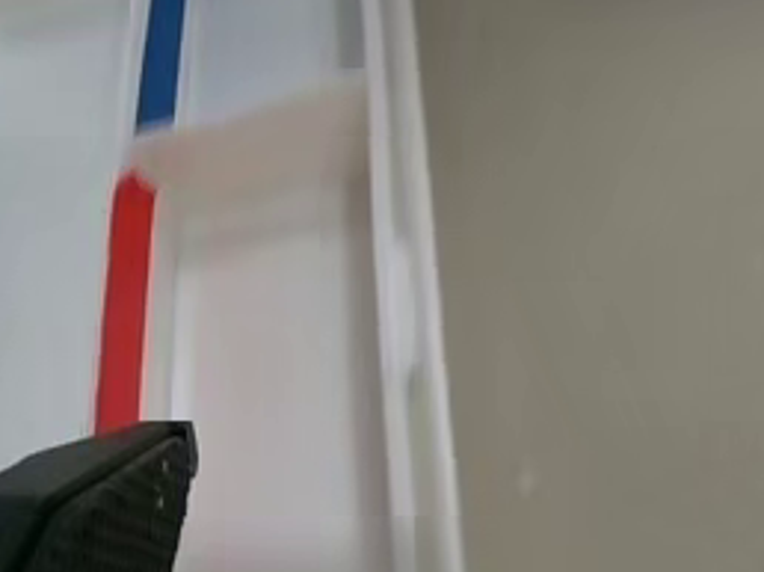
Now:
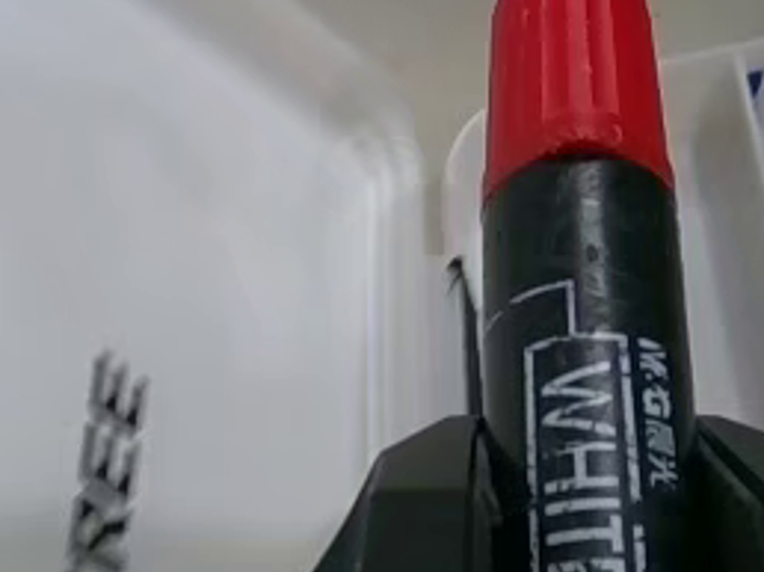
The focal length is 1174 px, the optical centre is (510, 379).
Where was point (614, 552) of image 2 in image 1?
out of view
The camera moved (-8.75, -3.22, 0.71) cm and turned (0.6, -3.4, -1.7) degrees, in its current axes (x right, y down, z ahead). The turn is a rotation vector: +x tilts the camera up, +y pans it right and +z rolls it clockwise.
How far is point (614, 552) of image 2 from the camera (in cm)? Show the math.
Same point in image 1: out of view, so can't triangulate
Estimated depth ≈ 7.9 cm
